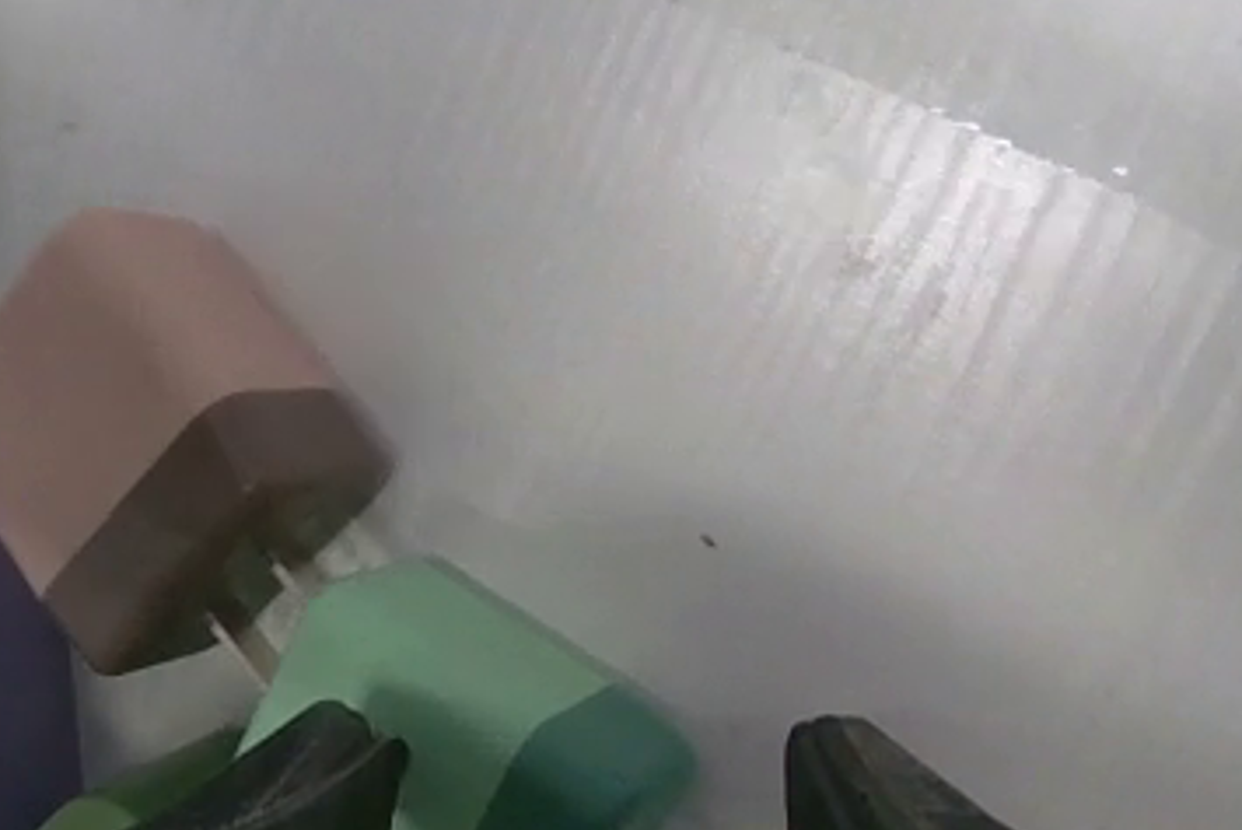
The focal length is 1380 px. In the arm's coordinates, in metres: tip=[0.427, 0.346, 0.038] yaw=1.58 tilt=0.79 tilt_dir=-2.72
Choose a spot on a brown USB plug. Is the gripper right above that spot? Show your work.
Brown USB plug: at (162, 450)
Spot straight below the gripper: (587, 730)
Offset right in the picture ≈ -0.051 m
Offset up in the picture ≈ 0.029 m
Picture right, in the arm's axes = (cos(yaw), sin(yaw)) = (cos(1.58), sin(1.58)) = (-0.009, 1.000)
Picture up, in the arm's axes = (-sin(yaw), cos(yaw)) = (-1.000, -0.009)
Move = offset right * picture right + offset up * picture up = -0.051 * (-0.009, 1.000) + 0.029 * (-1.000, -0.009) = (-0.029, -0.051) m
New position = tip + move = (0.427, 0.346) + (-0.029, -0.051) = (0.398, 0.295) m
Distance to move = sqrt((-0.029)^2 + (-0.051)^2) = 0.059 m
Lined up (within 0.02 m)? 0.059 >= 0.02, so no
